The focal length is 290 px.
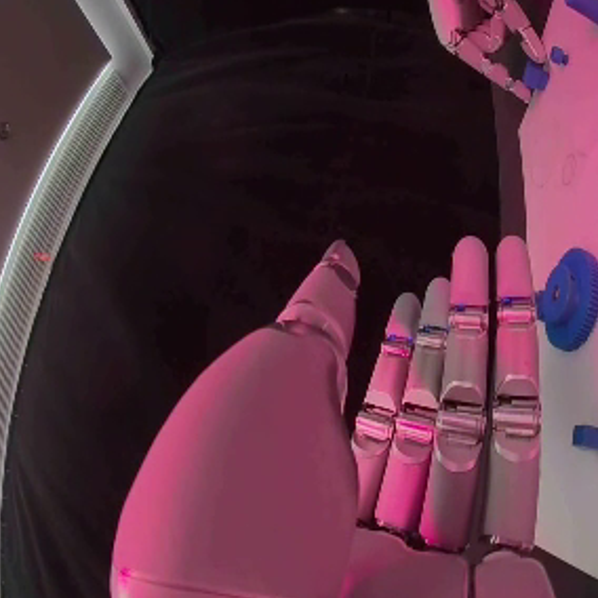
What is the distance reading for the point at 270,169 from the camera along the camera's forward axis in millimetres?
748

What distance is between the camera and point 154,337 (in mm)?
686

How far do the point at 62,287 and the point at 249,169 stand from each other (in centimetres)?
80.1

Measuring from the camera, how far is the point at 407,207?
61.9cm

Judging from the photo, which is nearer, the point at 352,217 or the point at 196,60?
the point at 352,217

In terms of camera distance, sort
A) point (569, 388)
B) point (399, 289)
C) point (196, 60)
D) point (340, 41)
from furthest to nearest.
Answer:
point (196, 60)
point (340, 41)
point (399, 289)
point (569, 388)

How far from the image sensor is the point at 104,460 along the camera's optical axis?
624 millimetres

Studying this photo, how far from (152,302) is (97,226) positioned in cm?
46.2

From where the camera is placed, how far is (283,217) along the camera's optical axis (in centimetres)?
68.7

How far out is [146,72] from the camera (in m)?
1.236

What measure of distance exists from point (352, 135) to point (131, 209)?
2.360 feet

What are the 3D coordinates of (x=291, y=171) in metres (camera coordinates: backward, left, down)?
(-0.727, 0.021, -0.265)

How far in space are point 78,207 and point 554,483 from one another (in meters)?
1.485

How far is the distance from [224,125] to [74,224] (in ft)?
2.342

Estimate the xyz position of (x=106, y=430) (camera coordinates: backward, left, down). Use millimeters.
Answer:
(-648, 535, 265)

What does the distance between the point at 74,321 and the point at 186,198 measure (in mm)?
509

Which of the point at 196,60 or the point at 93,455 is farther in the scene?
the point at 196,60

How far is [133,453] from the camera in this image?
606mm

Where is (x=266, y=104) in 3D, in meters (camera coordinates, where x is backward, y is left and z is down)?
(-0.846, 0.106, -0.496)

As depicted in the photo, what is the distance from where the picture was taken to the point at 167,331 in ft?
2.228

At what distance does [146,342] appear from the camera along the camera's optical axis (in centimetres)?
69.0

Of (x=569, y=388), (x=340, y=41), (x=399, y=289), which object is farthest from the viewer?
(x=340, y=41)

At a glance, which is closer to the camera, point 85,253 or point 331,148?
point 331,148
